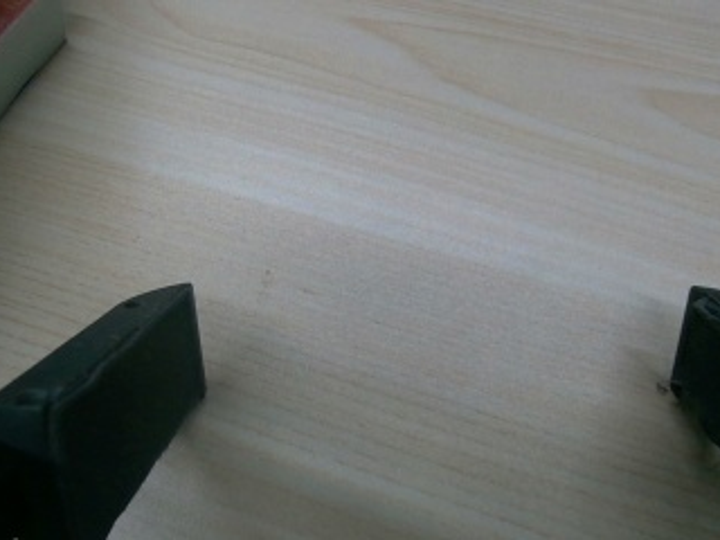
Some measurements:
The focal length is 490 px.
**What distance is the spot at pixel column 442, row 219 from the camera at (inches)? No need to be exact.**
5 inches, roughly.

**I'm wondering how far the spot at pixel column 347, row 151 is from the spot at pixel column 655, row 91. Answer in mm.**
About 88 millimetres apart.

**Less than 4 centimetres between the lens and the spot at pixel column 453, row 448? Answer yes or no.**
no

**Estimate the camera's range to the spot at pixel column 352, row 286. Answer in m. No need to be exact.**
Its depth is about 0.11 metres.

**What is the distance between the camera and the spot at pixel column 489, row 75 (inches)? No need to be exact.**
The camera is 5 inches from the spot at pixel column 489, row 75.

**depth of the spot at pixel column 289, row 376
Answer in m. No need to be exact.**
Its depth is about 0.10 metres.

